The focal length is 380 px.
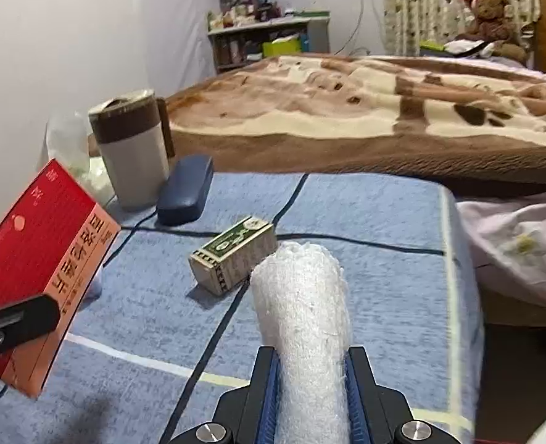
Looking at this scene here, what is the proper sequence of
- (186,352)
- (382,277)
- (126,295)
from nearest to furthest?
1. (186,352)
2. (382,277)
3. (126,295)

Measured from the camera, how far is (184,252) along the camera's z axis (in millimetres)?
349

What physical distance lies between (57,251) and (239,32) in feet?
8.33

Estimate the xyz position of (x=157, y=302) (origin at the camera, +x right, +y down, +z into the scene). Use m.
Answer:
(-0.094, 0.063, 0.294)

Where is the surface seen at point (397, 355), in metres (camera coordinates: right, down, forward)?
(0.076, 0.081, 0.214)

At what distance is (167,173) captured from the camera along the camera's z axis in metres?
0.47

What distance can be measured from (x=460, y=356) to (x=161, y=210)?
0.32m

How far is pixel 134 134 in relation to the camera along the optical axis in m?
0.41

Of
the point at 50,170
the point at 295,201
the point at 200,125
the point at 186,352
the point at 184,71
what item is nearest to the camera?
the point at 50,170

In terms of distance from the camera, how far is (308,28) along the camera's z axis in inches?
86.10

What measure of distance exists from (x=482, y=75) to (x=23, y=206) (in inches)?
57.96

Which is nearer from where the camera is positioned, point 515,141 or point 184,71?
point 515,141

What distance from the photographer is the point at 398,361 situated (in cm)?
21.0

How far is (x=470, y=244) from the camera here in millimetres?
441

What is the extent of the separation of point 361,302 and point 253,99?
0.88m

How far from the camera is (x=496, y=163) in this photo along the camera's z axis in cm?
45.6

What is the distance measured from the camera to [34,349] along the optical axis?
0.14 m

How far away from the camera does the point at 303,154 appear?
0.64 metres

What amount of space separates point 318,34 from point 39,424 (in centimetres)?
256.3

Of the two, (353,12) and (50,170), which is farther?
(353,12)

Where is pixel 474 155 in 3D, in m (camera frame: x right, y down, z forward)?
(0.277, -0.100, 0.475)

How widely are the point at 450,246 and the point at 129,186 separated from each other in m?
0.36

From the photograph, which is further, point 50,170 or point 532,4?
point 532,4
